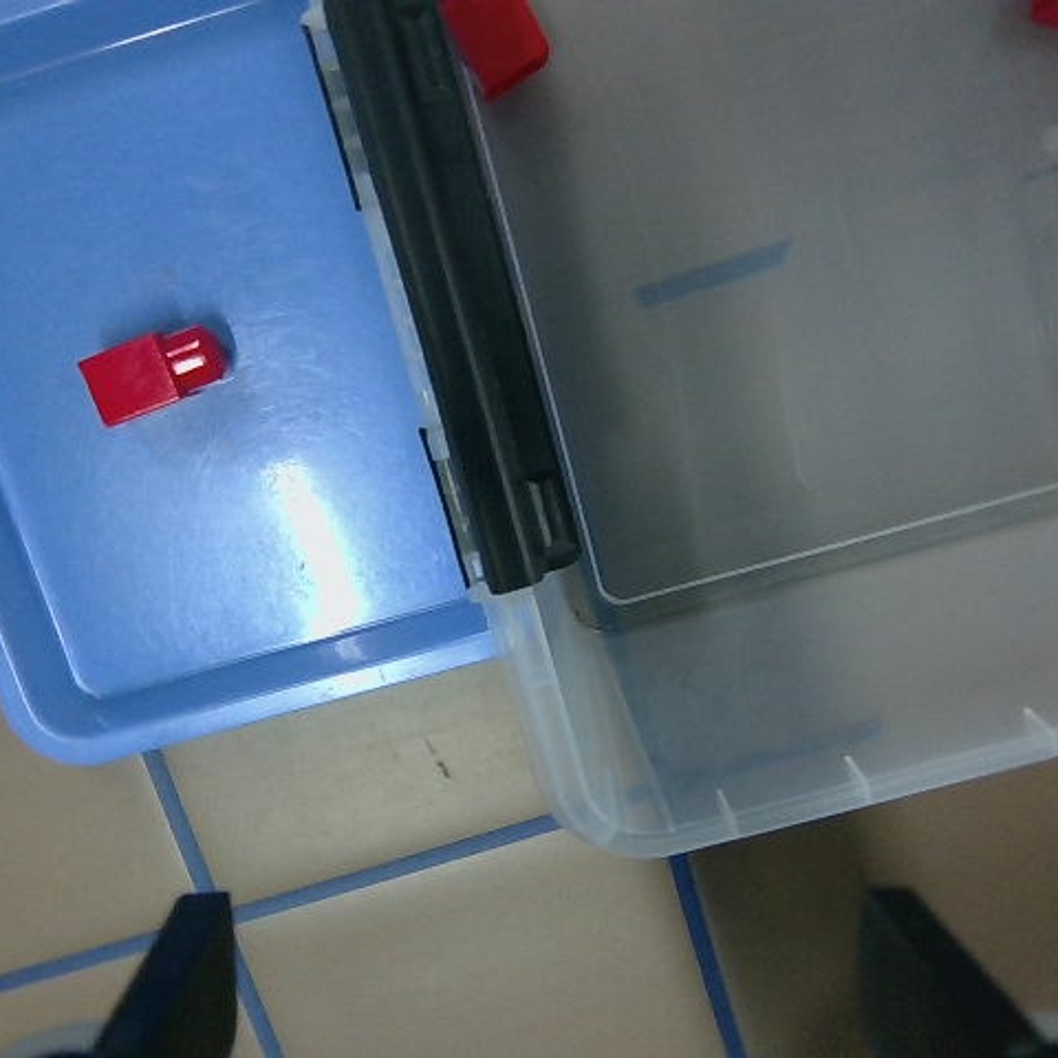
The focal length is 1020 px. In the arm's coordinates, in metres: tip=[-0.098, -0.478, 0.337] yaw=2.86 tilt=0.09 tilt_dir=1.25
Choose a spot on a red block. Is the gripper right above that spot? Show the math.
Red block: at (503, 45)
Where the gripper would land: (514, 612)
Gap right in the picture ≈ 0.001 m
Gap up in the picture ≈ 0.201 m
Picture right, in the arm's axes = (cos(yaw), sin(yaw)) = (cos(2.86), sin(2.86)) = (-0.961, 0.278)
Picture up, in the arm's axes = (-sin(yaw), cos(yaw)) = (-0.278, -0.961)
Move = gap right × picture right + gap up × picture up = 0.001 × (-0.961, 0.278) + 0.201 × (-0.278, -0.961) = (-0.057, -0.193) m
Target = tip + move = (-0.098, -0.478) + (-0.057, -0.193) = (-0.155, -0.671) m
Distance to move = √((-0.057)² + (-0.193)²) = 0.201 m
Lined up (within 0.02 m)? 0.201 ≥ 0.02, so no
